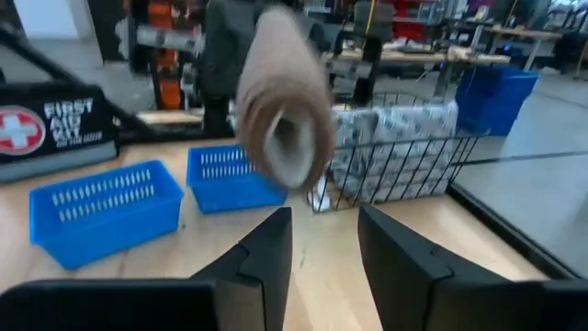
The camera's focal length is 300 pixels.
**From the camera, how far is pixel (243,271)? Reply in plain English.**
2.4 in, roughly.

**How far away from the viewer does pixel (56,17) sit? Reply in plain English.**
Roughly 144.1 in from the viewpoint.

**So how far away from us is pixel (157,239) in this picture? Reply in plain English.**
Roughly 14.8 in.

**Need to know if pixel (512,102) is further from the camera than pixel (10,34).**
yes

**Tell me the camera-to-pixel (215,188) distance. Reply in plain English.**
Estimated at 15.7 in.

